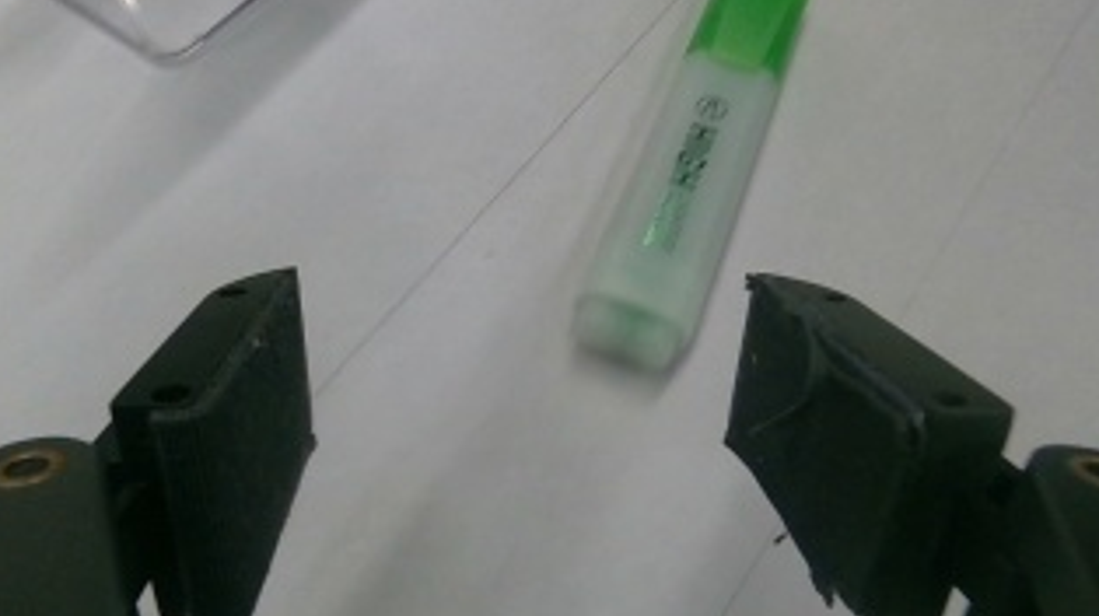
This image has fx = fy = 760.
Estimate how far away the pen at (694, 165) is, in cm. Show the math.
True span ≈ 2.5 cm
Edge pixels: (640, 147), (746, 184)
Span in the image = sqrt((746 - 640)^2 + (184 - 147)^2) = 112 px
Depth = focal length * true span / span in the image = 760 * 2.5 / 112 = 17.0 cm
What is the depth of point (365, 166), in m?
0.186
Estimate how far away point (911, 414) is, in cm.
7.6
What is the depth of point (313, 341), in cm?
16.8
